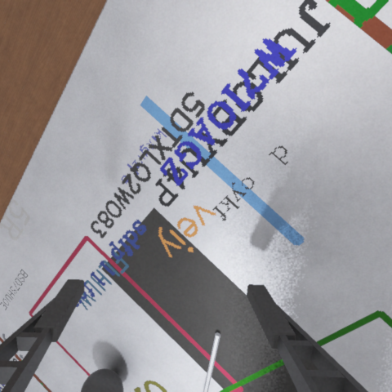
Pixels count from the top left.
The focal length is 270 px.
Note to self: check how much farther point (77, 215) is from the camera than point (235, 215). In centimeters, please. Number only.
2.9
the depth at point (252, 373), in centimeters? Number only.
17.7
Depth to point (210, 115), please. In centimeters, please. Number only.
13.7
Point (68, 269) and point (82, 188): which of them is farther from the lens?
point (68, 269)
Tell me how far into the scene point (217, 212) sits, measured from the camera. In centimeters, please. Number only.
15.1
